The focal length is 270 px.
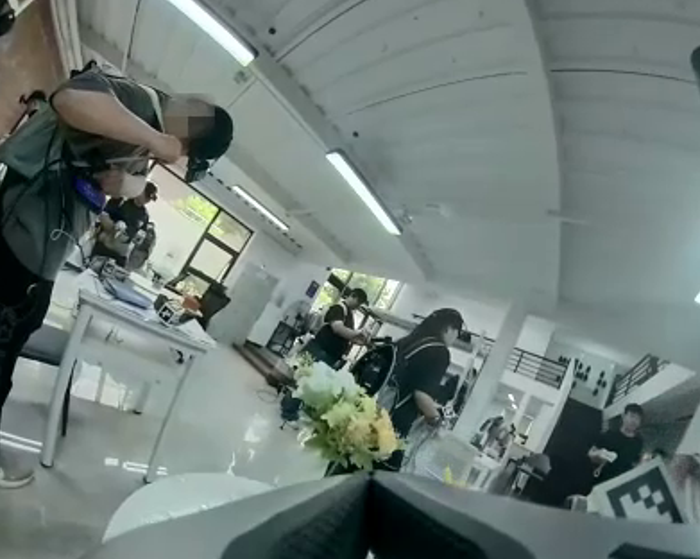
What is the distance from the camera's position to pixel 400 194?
304.3cm

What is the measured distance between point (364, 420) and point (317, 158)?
327.1cm

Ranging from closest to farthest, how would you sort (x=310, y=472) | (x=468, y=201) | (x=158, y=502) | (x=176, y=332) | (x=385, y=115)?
1. (x=158, y=502)
2. (x=176, y=332)
3. (x=310, y=472)
4. (x=385, y=115)
5. (x=468, y=201)

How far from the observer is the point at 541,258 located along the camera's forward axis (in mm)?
2543

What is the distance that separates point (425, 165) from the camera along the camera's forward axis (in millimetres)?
2473

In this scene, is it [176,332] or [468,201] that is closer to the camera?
[176,332]

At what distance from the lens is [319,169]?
11.081ft

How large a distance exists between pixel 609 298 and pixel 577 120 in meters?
2.12

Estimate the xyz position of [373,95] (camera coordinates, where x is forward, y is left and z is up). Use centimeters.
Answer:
(205.2, -16.9, 149.0)

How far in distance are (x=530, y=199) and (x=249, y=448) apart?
3122 millimetres

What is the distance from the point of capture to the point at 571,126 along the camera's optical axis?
4.431 ft

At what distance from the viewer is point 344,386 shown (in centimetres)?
47.4

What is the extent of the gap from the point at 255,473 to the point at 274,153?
3.58 metres

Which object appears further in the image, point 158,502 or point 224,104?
point 224,104

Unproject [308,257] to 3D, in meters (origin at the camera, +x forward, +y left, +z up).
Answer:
(4.939, 0.744, 0.415)

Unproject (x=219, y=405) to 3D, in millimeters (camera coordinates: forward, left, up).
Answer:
(2299, 1300, -1181)

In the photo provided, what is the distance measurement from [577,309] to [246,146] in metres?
4.77

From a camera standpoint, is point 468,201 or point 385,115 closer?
point 385,115

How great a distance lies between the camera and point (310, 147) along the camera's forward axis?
10.057 feet

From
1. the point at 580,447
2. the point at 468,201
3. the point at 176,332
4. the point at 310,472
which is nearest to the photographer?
the point at 176,332

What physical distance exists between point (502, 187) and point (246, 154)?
3358mm

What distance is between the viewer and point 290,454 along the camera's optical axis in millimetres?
2045

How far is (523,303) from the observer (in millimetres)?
3046
